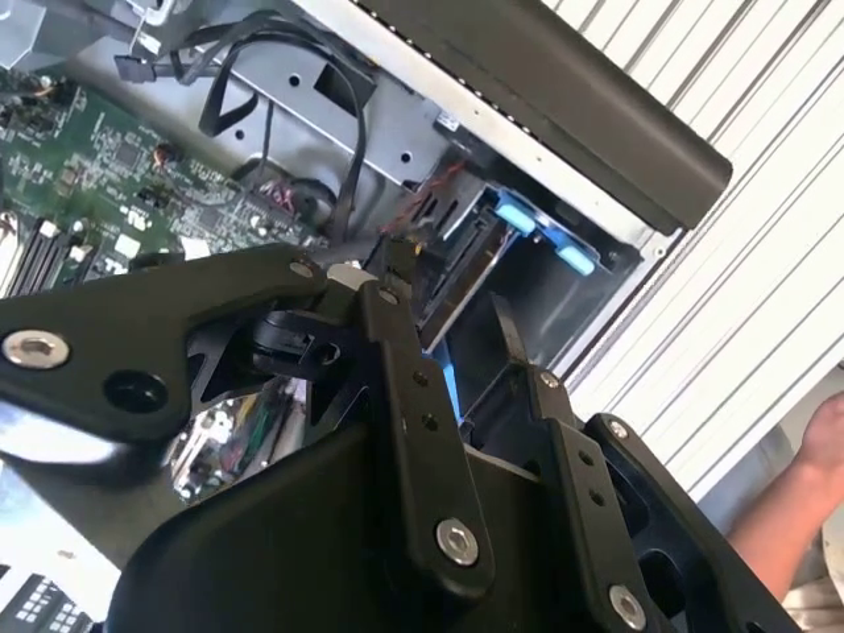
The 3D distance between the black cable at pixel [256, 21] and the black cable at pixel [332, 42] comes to 3.5 centimeters.
